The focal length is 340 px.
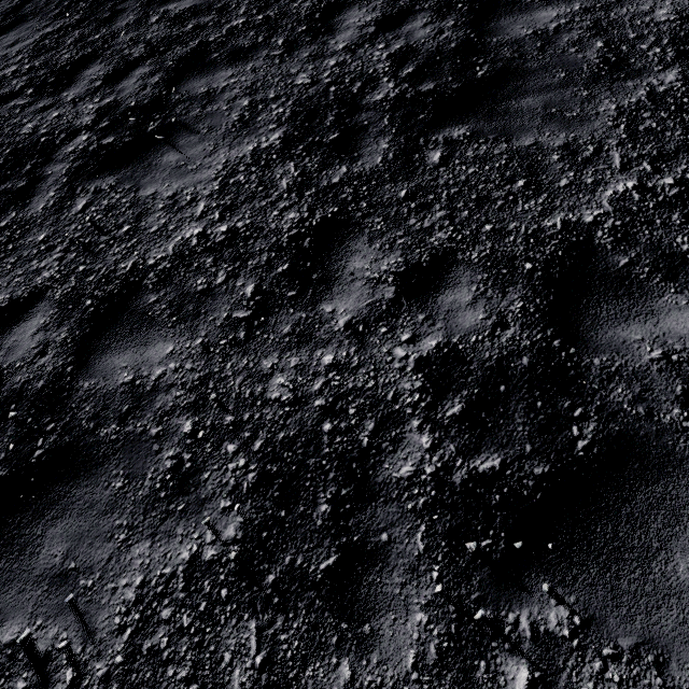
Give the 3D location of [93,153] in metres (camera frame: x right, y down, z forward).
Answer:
(-3.31, -2.52, 4.54)

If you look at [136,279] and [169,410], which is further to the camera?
[136,279]

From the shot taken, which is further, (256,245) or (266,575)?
(256,245)

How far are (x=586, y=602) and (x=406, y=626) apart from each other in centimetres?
103

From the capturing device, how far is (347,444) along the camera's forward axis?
2521 mm

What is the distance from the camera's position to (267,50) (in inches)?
191

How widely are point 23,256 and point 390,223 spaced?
4157 mm

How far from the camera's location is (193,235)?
3.63m

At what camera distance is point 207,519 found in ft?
7.98

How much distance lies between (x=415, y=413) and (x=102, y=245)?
12.4 ft

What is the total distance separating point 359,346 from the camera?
2.83 metres

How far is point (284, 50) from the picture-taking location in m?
4.78

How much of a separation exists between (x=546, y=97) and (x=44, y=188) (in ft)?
19.8

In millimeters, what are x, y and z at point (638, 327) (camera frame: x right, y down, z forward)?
(2187, -124, 2559)

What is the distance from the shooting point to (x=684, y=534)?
6.64 ft

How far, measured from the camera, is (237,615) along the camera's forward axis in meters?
2.19

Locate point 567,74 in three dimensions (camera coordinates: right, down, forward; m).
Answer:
(2.42, -2.93, 3.74)

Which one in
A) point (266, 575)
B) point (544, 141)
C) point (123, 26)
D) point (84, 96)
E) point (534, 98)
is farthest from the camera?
point (123, 26)

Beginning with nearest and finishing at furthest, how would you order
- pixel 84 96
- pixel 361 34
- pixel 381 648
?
pixel 381 648 < pixel 361 34 < pixel 84 96

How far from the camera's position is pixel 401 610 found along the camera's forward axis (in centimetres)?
208

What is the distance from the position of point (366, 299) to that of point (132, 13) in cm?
731

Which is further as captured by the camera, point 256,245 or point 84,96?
point 84,96

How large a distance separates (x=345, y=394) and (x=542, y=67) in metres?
4.28
